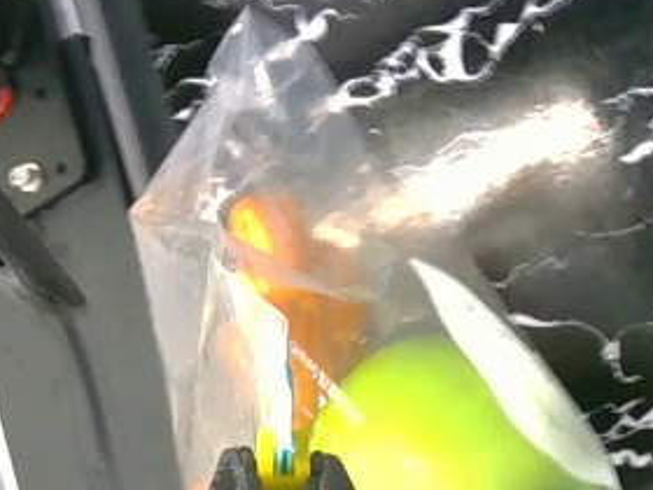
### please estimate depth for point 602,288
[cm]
The depth is 32.5 cm.

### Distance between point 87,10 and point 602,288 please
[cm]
Around 28.2 cm, point to point.

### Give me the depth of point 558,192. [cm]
33.5 cm from the camera.

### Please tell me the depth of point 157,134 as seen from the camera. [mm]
430 mm or so.

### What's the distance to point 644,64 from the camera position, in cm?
About 32.3 cm from the camera.

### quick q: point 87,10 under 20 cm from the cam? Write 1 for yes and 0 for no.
0

